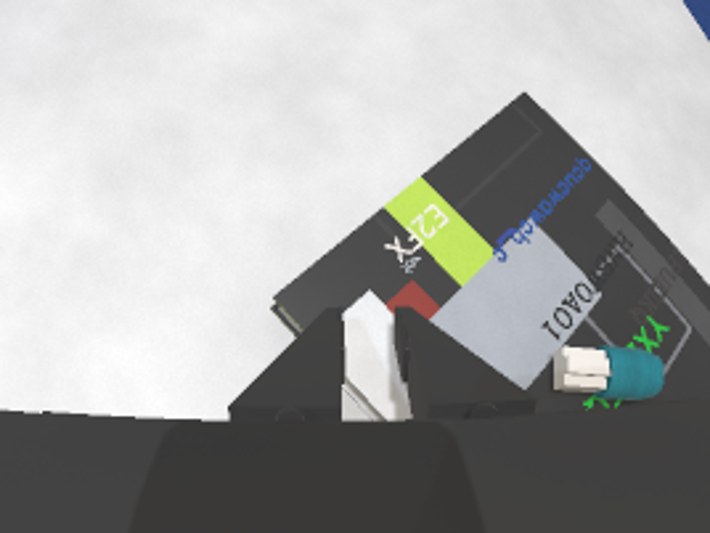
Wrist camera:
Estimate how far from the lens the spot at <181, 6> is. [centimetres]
It's roughly 21 cm from the lens.
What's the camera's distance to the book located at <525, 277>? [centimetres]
Estimated at 19 cm.
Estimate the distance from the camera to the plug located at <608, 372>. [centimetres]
It's roughly 17 cm from the lens.
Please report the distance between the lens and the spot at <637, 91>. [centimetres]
Close to 25 cm.
